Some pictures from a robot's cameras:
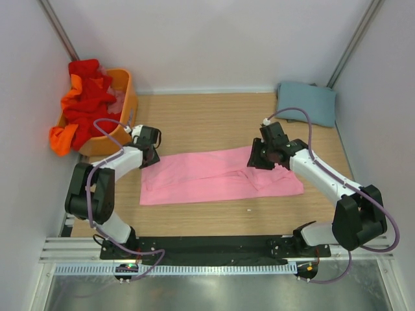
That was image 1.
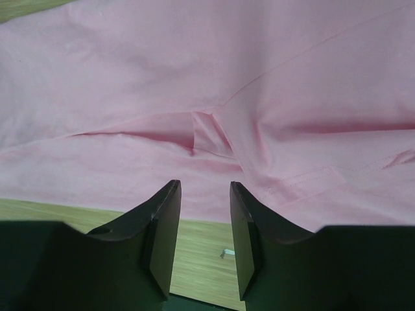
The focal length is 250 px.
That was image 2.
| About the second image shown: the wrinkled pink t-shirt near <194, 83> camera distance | 0.23 m |
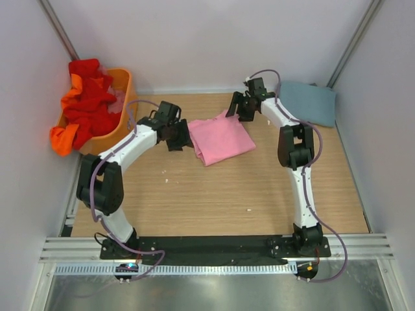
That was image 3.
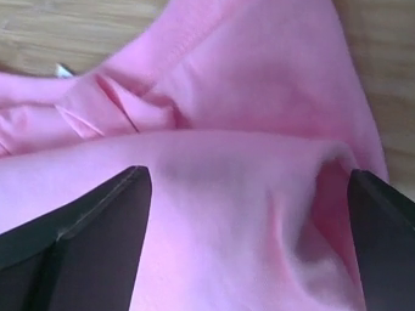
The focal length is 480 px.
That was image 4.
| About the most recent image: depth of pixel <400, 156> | 0.14 m |
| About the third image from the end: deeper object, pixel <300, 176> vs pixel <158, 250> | pixel <300, 176> |
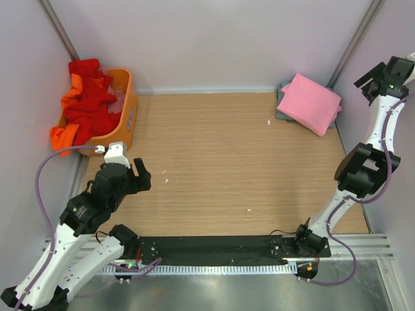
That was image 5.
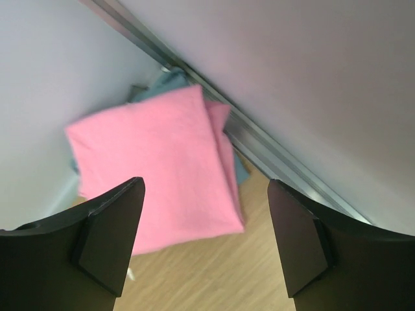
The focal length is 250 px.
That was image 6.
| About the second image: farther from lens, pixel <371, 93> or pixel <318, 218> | pixel <318, 218> |
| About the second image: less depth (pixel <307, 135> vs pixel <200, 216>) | pixel <307, 135> |
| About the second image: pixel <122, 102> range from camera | 0.25 m |
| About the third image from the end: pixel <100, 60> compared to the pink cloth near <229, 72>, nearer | the pink cloth near <229, 72> |
